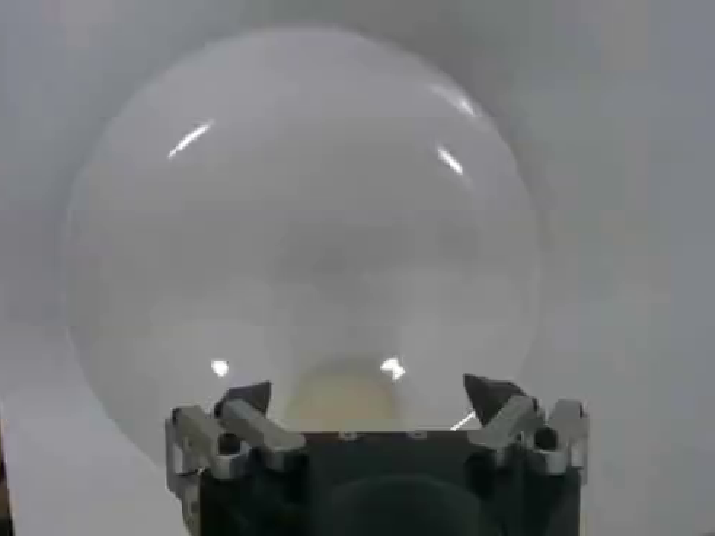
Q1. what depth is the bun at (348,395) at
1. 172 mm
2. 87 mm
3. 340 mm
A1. 3. 340 mm

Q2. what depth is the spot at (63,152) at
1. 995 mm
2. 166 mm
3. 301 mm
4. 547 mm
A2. 3. 301 mm

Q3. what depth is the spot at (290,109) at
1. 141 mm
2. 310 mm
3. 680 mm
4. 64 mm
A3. 2. 310 mm

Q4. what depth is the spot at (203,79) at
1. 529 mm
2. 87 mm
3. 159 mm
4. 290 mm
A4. 4. 290 mm

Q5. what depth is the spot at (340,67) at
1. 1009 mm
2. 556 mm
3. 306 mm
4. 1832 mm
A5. 3. 306 mm

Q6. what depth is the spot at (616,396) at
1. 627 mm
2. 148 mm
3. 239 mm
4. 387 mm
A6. 4. 387 mm

